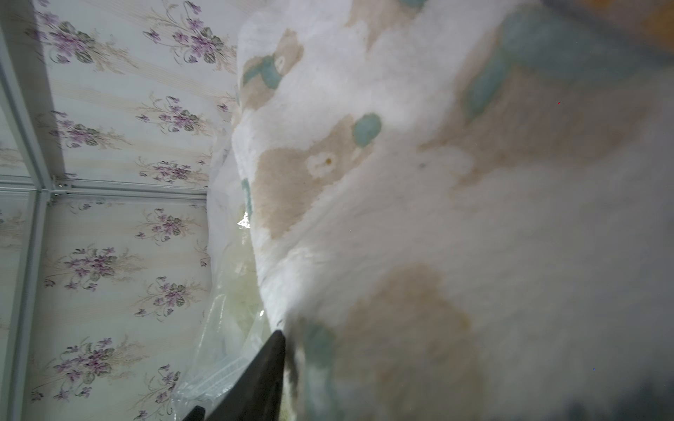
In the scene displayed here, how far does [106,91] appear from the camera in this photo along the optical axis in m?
0.50

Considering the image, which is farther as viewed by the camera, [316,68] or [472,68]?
[316,68]

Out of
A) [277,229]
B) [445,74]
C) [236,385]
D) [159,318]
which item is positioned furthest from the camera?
[159,318]

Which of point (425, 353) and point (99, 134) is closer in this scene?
point (425, 353)

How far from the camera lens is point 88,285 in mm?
624

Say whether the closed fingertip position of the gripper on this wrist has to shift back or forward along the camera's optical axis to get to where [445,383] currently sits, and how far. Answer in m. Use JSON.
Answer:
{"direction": "back", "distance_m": 0.027}

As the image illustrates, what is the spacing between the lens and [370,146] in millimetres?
109

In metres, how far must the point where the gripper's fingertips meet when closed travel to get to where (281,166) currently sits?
0.09

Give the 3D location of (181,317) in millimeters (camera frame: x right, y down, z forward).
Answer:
(-477, 307, 716)

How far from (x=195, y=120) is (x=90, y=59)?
206 mm

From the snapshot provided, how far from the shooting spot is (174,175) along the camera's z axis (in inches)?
30.57

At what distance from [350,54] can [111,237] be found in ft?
2.92

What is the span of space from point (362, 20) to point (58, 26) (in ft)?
1.91

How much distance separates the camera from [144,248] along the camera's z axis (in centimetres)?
73.1

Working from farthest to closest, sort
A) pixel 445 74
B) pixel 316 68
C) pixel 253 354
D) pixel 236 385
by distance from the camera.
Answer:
pixel 253 354 → pixel 316 68 → pixel 445 74 → pixel 236 385

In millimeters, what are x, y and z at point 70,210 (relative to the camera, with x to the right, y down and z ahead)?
(-751, 2, 660)

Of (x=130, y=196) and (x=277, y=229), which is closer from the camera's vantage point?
(x=277, y=229)

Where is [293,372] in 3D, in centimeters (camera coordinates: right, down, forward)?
(-1.6, 5.4, 8.4)

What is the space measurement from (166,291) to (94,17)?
0.64 metres

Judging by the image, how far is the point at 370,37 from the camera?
0.396 ft

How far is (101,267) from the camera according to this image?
65.4 cm

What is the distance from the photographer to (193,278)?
777 mm

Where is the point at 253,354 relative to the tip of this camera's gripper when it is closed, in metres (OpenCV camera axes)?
(-0.141, 0.174, 0.297)

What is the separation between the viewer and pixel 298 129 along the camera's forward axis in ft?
0.46

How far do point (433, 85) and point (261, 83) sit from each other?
126mm

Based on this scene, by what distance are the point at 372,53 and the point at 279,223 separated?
9.3 centimetres

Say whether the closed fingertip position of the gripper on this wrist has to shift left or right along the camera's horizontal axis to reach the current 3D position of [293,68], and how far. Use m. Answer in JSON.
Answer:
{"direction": "left", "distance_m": 0.030}
